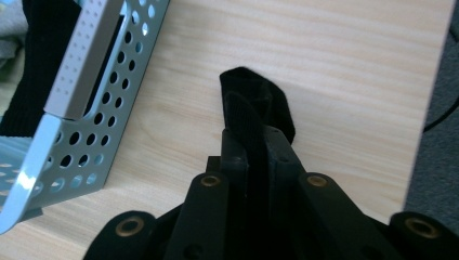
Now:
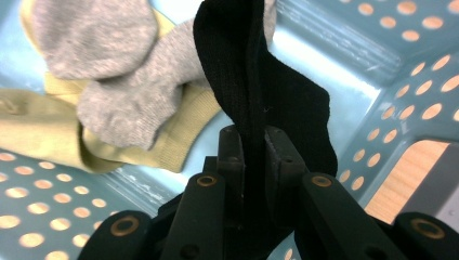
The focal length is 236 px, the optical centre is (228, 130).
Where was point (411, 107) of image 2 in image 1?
out of view
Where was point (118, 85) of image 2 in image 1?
out of view
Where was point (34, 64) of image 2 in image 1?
out of view
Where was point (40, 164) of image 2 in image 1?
out of view
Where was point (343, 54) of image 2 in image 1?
out of view
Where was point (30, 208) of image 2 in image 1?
out of view
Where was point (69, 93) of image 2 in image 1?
out of view
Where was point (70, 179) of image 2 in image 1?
out of view
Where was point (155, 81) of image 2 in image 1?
out of view
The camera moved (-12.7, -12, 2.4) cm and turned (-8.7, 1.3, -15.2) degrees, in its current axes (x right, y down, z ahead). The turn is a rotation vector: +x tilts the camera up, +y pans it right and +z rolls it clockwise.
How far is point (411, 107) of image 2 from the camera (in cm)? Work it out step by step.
Match in image 1: out of view, so can't triangulate
Depth ≈ 12.0 cm
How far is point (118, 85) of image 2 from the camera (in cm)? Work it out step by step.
Match in image 1: out of view, so can't triangulate
Depth ≈ 14.5 cm
